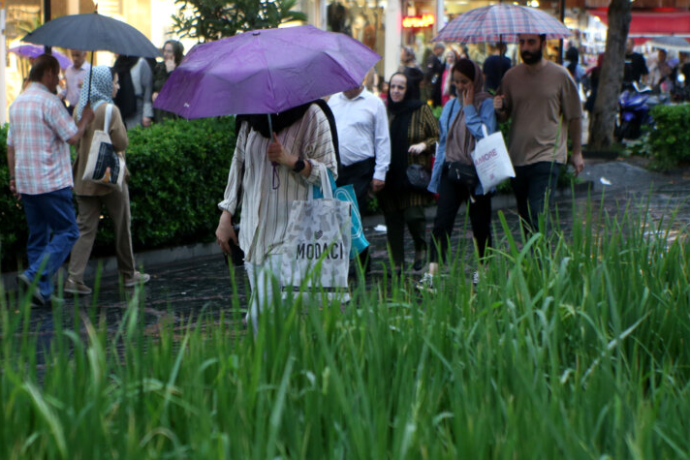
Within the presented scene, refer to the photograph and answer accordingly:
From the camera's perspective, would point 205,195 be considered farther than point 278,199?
Yes

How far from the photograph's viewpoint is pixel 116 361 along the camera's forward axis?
631 cm

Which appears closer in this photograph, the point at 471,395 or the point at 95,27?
the point at 471,395

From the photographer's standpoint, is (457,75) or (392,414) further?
(457,75)

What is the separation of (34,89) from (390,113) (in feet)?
12.3

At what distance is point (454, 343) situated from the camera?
256 inches

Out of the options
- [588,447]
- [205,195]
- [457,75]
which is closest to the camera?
[588,447]

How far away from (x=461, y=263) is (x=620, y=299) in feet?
2.17

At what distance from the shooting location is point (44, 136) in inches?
587

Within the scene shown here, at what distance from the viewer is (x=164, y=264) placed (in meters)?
19.2

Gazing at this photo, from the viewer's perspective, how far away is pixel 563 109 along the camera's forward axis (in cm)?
1508

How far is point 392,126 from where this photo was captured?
17.4m

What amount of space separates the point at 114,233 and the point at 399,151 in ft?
8.60

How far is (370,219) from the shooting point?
2388cm

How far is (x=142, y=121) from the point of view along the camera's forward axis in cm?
2687

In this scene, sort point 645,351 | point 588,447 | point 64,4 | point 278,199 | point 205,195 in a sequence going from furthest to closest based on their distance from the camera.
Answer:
point 64,4 → point 205,195 → point 278,199 → point 645,351 → point 588,447

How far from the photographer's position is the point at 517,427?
5.23m

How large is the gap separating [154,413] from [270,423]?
19.6 inches

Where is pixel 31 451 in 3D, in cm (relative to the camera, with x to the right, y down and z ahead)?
(-79, 56, 533)

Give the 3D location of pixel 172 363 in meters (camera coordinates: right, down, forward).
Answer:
(-0.51, 0.40, 6.28)

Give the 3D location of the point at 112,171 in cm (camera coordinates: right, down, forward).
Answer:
(-173, -43, 1578)

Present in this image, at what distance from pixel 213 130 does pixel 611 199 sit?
751cm

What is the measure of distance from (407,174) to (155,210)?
2.87m
